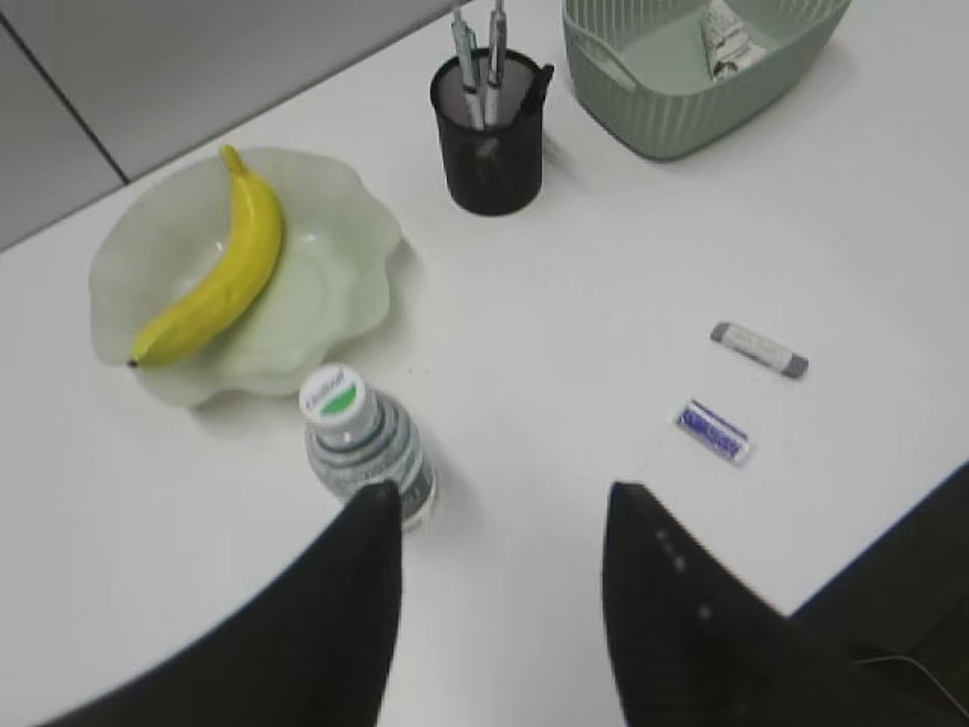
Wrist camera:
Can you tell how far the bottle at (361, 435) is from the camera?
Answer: 35.4 cm
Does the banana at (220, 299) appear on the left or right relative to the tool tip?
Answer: left
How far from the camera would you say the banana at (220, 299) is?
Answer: 51.8 cm
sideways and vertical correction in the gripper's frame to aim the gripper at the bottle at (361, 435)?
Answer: 6.3 cm to the left / 9.6 cm down
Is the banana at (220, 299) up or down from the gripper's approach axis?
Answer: down
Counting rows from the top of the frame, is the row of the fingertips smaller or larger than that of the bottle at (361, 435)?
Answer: larger
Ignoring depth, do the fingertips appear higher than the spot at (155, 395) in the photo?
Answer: no
